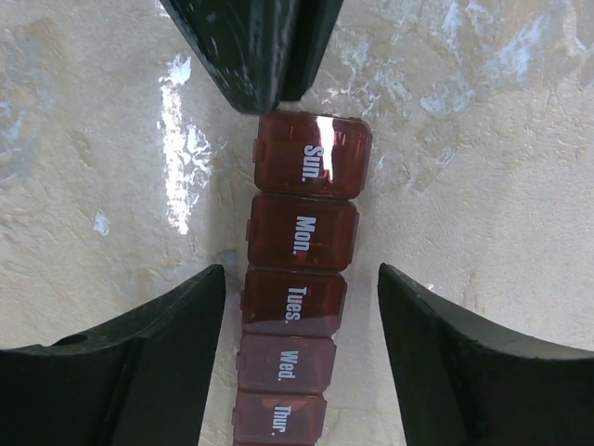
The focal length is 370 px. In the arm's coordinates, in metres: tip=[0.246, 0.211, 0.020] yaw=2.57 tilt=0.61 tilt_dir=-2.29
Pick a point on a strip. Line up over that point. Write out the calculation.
Strip: pixel (302, 233)
Going straight down, the gripper lands at: (300, 272)
Error right in the picture ≈ -0.001 m
Error up in the picture ≈ 0.020 m
Picture right, in the arm's axes = (cos(yaw), sin(yaw)) = (cos(2.57), sin(2.57)) = (-0.841, 0.541)
Picture up, in the arm's axes = (-sin(yaw), cos(yaw)) = (-0.541, -0.841)
Move = error right × picture right + error up × picture up = -0.001 × (-0.841, 0.541) + 0.020 × (-0.541, -0.841) = (-0.010, -0.017) m
Target = tip + move = (0.246, 0.211) + (-0.010, -0.017) = (0.236, 0.194) m
Length of the move = √((-0.010)² + (-0.017)²) = 0.01972 m
Lined up already (within 0.02 m)? 0.01972 < 0.02, so yes
